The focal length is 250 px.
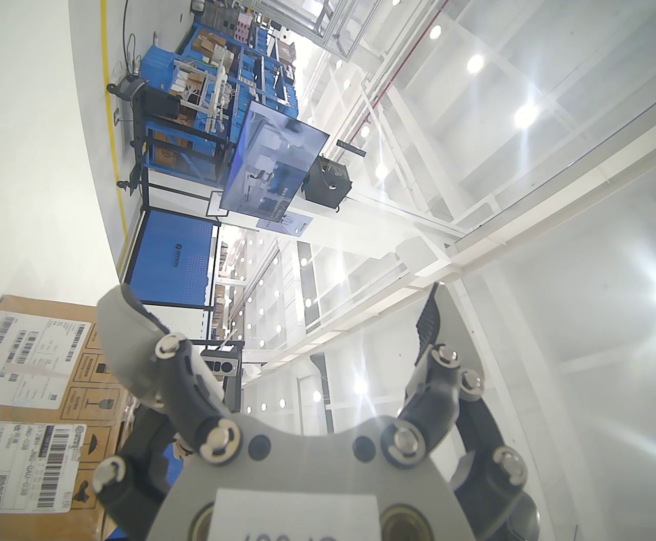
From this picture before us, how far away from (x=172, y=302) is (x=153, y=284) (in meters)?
0.357

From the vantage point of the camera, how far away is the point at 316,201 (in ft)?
14.328

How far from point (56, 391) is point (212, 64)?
551.5 cm

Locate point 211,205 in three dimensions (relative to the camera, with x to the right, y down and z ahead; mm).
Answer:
(-1359, -929, 3253)

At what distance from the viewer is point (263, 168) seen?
273.5cm

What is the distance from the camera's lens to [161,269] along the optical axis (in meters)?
3.363

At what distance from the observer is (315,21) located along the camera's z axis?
2.867 metres

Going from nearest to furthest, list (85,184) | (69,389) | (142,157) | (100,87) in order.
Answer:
1. (69,389)
2. (85,184)
3. (100,87)
4. (142,157)

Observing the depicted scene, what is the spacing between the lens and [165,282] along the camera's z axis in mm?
3308

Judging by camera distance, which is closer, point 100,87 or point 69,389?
point 69,389

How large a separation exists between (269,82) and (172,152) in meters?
2.889

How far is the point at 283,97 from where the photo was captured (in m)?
4.567

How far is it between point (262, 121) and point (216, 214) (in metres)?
1.572

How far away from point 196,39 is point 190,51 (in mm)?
601

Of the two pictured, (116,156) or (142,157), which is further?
(142,157)

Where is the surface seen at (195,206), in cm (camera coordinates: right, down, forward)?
(-183.1, -107.0, 376.4)

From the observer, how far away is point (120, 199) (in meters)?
2.563

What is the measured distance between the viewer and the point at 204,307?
11.163 feet

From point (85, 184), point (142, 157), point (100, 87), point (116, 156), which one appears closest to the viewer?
point (85, 184)

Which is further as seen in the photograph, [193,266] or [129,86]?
[193,266]

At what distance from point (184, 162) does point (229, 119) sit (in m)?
0.953

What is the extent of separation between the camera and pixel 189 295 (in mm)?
3372

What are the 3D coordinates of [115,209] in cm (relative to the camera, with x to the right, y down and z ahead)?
(-208.2, -69.1, 248.0)
